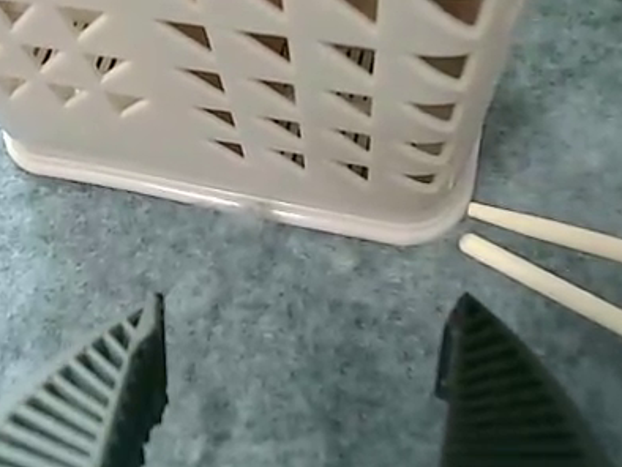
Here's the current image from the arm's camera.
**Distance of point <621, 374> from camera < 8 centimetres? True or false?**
False.

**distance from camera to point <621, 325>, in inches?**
Approximately 7.3 inches.

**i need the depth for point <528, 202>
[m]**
Approximately 0.202 metres.

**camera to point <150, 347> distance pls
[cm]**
Approximately 11.1 centimetres.

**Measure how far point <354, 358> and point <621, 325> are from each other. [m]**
Approximately 0.066 metres.

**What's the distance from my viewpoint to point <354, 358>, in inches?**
Approximately 7.4 inches.

